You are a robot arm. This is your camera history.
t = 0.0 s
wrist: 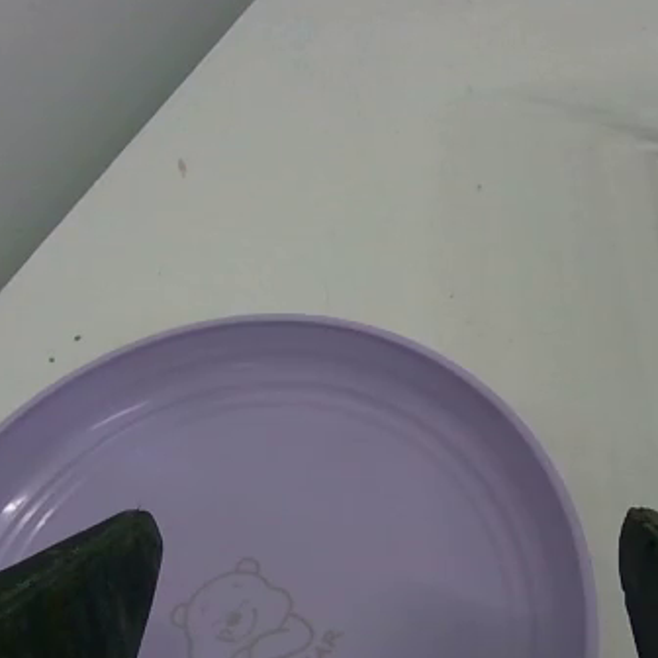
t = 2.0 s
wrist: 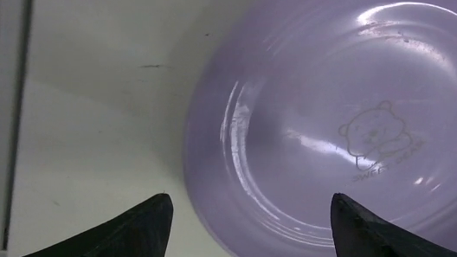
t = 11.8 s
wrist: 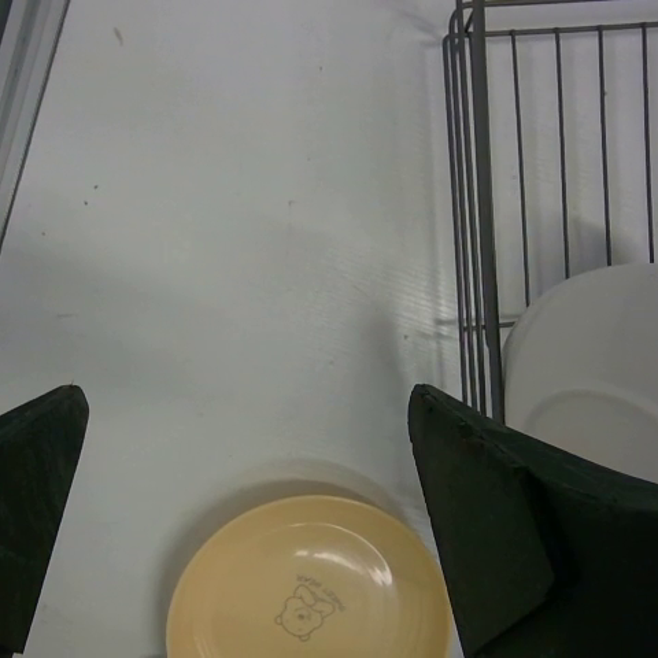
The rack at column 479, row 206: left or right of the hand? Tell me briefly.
Right, as far as I can tell.
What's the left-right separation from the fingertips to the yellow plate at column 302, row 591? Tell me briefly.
About 3.3cm to the right.
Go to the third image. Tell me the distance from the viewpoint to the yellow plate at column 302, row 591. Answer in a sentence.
It's about 38.4cm away.
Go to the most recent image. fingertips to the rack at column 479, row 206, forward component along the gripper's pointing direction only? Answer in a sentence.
It's 21.6cm.
